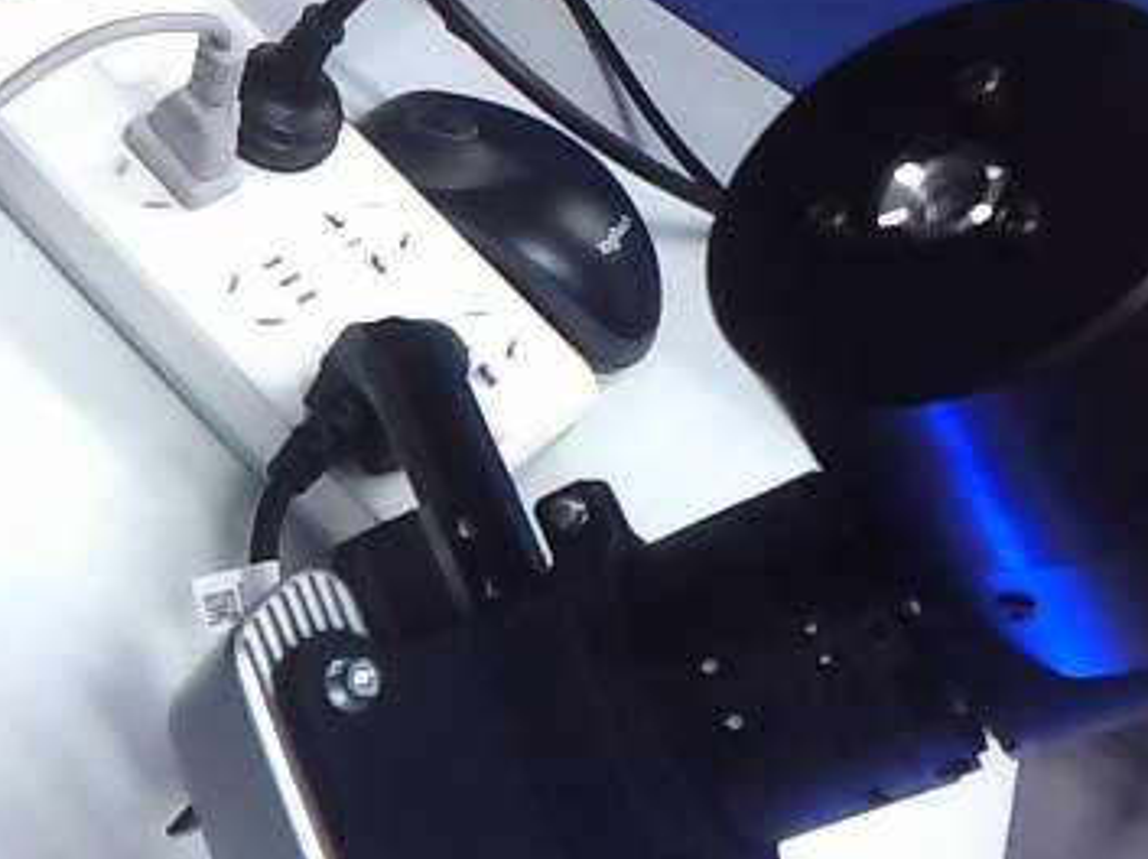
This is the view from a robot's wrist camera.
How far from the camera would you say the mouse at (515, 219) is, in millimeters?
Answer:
Approx. 421 mm.
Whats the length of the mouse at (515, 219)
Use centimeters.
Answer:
Approx. 9.8 cm.
